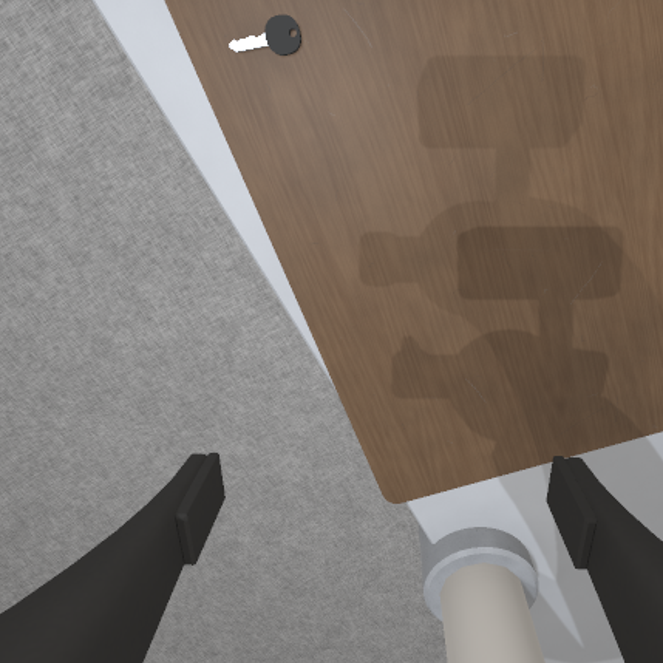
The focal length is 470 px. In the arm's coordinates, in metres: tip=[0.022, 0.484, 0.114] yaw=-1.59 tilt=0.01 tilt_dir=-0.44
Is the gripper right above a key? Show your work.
Key: at (272, 37)
Where the gripper would land: (386, 245)
Error right in the image: about -0.061 m
Error up in the image: about 0.112 m
Image right, in the arm's axes = (cos(yaw), sin(yaw)) = (cos(-1.59), sin(-1.59)) = (-0.019, -1.000)
Image up, in the arm's axes = (-sin(yaw), cos(yaw)) = (1.000, -0.019)
Move = error right * image right + error up * image up = -0.061 * (-0.019, -1.000) + 0.112 * (1.000, -0.019) = (0.113, 0.059) m
Target = tip + move = (0.022, 0.484) + (0.113, 0.059) = (0.135, 0.543) m
Length of the move = sqrt(0.113^2 + 0.059^2) = 0.127 m
Lined up (within 0.02 m)? 0.127 >= 0.02, so no
